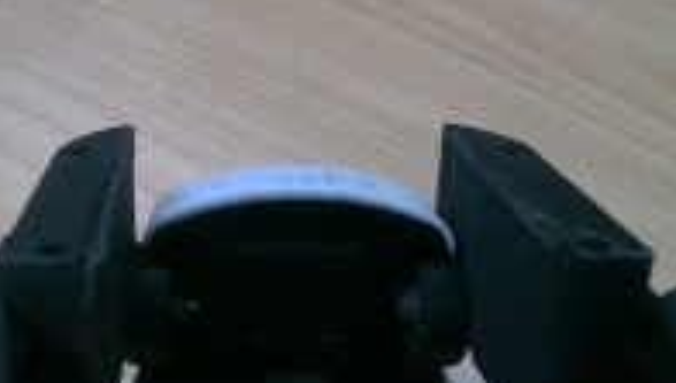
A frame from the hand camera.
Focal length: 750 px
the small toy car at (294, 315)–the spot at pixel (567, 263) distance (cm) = 3
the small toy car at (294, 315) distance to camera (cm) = 9
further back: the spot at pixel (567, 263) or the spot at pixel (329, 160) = spot at pixel (329, 160)
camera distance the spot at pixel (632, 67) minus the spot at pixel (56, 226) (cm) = 15
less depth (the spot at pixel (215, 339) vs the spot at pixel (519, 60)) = spot at pixel (215, 339)
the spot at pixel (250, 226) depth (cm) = 9
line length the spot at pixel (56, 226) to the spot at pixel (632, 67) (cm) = 19
